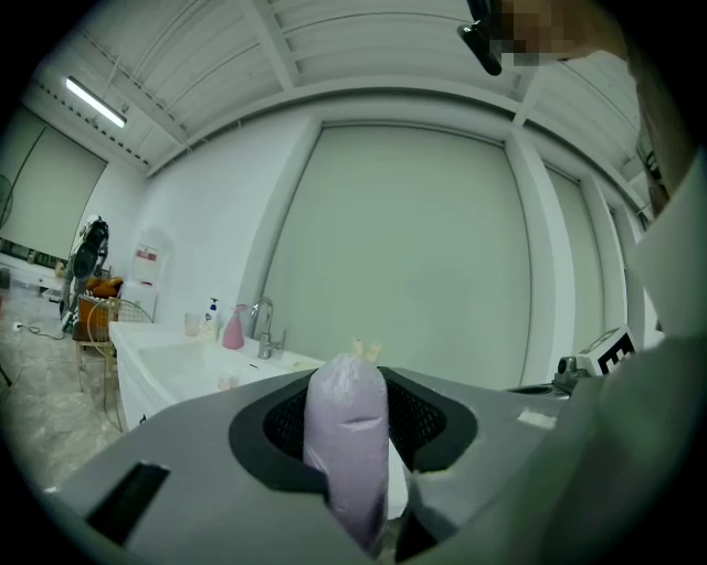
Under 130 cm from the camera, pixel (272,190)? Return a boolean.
true

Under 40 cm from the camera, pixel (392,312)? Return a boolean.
false

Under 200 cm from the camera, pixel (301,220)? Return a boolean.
true

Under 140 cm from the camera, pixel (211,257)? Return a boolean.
true

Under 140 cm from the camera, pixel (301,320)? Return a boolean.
true

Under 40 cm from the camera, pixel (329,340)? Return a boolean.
false

